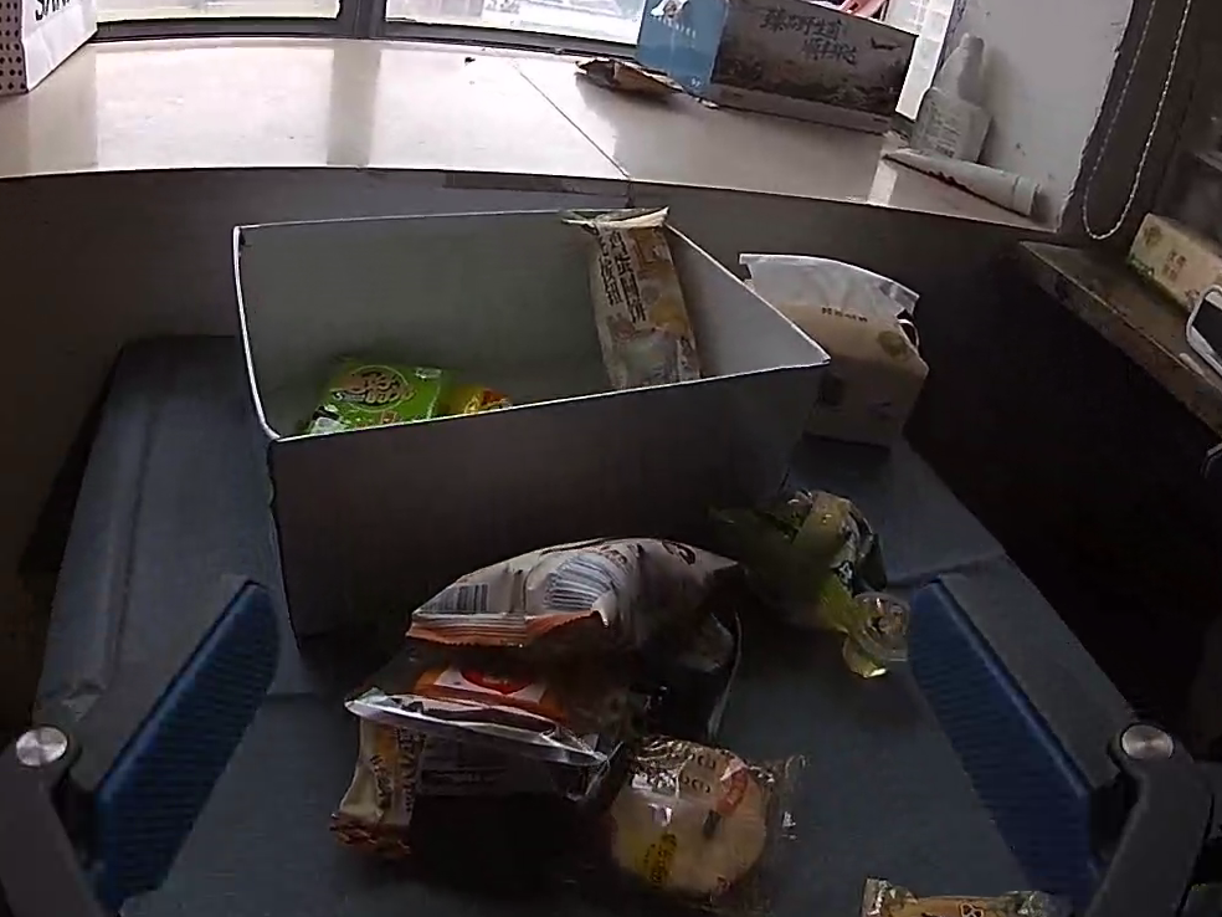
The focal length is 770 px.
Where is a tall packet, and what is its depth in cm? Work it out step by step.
Pixel: (645, 308)
Edges: (592, 307), (681, 286)
Size in pixels = √((681 − 592)² + (307 − 286)²) = 91 px
Real size ≈ 5.9 cm
Distance from the camera = focal length × real size / size in pixels = 770 × 5.9 / 91 = 49.9 cm
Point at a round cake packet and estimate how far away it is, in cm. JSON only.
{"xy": [694, 830], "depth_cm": 25.9}
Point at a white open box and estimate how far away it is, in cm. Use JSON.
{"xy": [539, 457], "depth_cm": 33.3}
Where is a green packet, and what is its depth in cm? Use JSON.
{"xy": [371, 392], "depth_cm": 44.3}
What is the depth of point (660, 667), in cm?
31.8
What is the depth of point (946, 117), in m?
0.858
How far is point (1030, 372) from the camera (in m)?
0.888
